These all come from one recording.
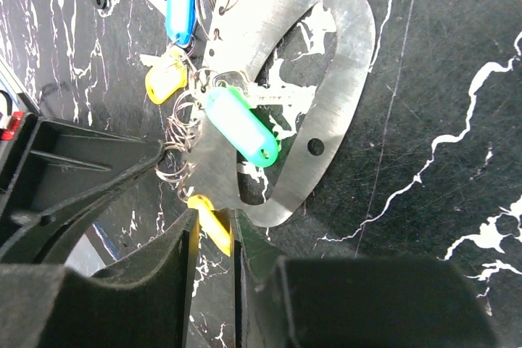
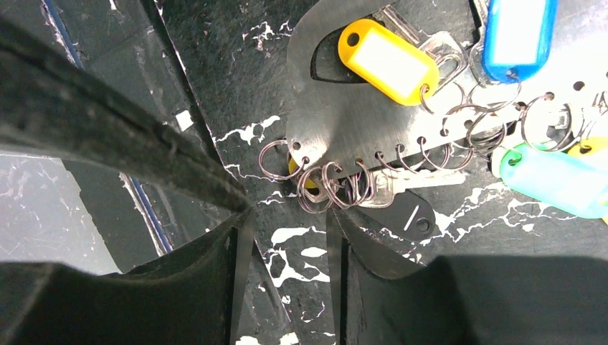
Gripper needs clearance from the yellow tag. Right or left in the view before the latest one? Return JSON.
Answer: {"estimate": "right"}
